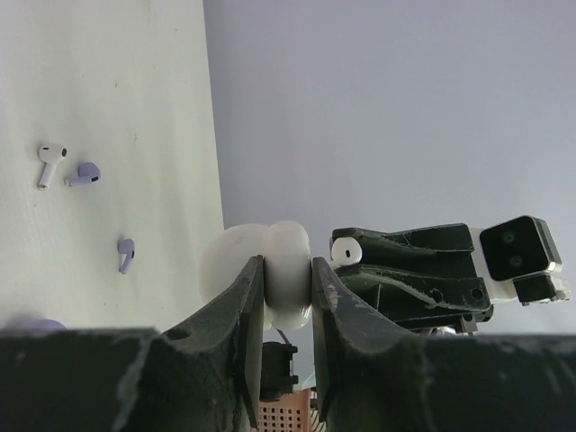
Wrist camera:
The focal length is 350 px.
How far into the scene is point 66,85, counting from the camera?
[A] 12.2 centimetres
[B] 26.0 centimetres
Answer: B
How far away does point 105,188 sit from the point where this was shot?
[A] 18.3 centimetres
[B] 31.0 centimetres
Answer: B
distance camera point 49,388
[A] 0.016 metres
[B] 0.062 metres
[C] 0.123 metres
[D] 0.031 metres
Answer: D
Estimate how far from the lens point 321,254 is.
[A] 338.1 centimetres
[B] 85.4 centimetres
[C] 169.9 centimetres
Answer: B
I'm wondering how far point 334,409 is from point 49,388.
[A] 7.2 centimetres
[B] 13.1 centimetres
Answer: A
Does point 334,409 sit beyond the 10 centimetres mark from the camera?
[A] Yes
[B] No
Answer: B
